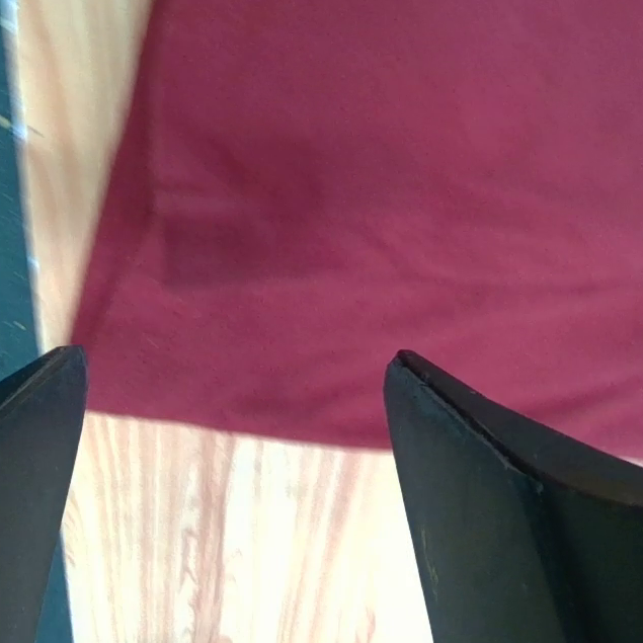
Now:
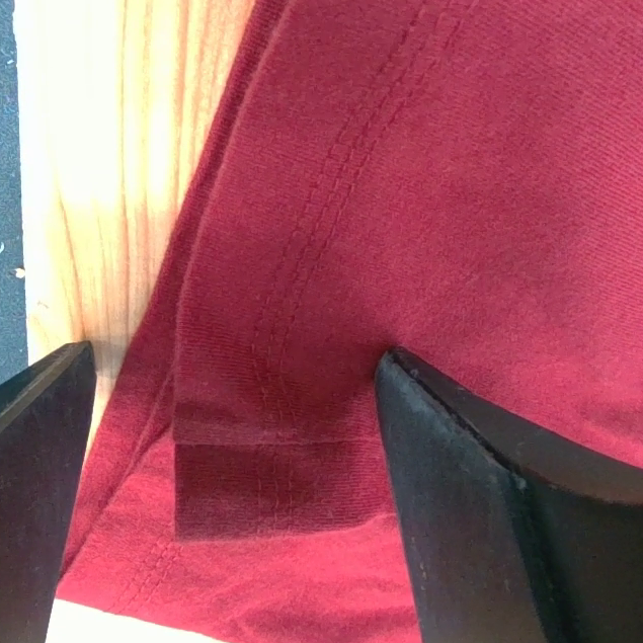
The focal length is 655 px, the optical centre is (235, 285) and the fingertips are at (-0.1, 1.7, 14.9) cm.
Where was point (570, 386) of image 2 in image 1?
[452, 151]
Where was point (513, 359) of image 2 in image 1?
[406, 128]
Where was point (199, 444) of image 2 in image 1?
[179, 213]
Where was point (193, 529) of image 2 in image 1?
[181, 287]
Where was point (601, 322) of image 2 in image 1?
[463, 83]
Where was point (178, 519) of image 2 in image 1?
[167, 290]
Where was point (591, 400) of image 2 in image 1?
[470, 163]
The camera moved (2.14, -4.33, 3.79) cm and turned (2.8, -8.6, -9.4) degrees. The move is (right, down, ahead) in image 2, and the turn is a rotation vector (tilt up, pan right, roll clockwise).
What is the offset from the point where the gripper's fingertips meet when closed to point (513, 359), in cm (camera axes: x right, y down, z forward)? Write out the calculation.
Same point in image 1: (406, 128)
Lens distortion: small
With the camera's turn undone = (406, 128) rotated by (-2.8, 8.6, 9.4) degrees = (536, 193)
Shift in y = 193 - 359 = -166 px
Pixels from centre = 193 - 285 = -92 px
Depth = (focal length × move down - pixels from centre × move ahead) / shift = (655 × (-4.33) - (-92) × 3.79) / (-166) = (-2836.15 - (-348.68)) / (-166) = -2487.47 / (-166) = 15.0 cm
Right of the camera = (x - centre x) × depth / focal length = (513 - 235) × 15.0 / 655 = 6.4 cm
Down from the camera = (y - centre y) × depth / focal length = (359 - 285) × 15.0 / 655 = 1.7 cm
From the fingertips = (right, down, depth) - fingertips = (6.4, 1.7, 15.0) - (-0.1, 1.7, 14.9) = (6.5, 0.0, 0.1) cm
Would the fingertips close on that exact spot? no
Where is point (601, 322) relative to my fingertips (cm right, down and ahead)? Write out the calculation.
Same point in image 1: (463, 83)
Lens distortion: small
With the camera's turn undone = (463, 83) rotated by (-2.8, 8.6, 9.4) degrees = (606, 155)
Shift in y = 155 - 322 = -167 px
Pixels from centre = 155 - 285 = -130 px
Depth = (focal length × move down - pixels from centre × move ahead) / shift = (655 × (-4.33) - (-130) × 3.79) / (-167) = (-2836.15 - (-492.7)) / (-167) = -2343.45 / (-167) = 14.0 cm
Right of the camera = (x - centre x) × depth / focal length = (601 - 235) × 14.0 / 655 = 7.8 cm
Down from the camera = (y - centre y) × depth / focal length = (322 - 285) × 14.0 / 655 = 0.8 cm
From the fingertips = (right, down, depth) - fingertips = (7.8, 0.8, 14.0) - (-0.1, 1.7, 14.9) = (7.9, -0.9, -0.9) cm
Would the fingertips close on that exact spot? no
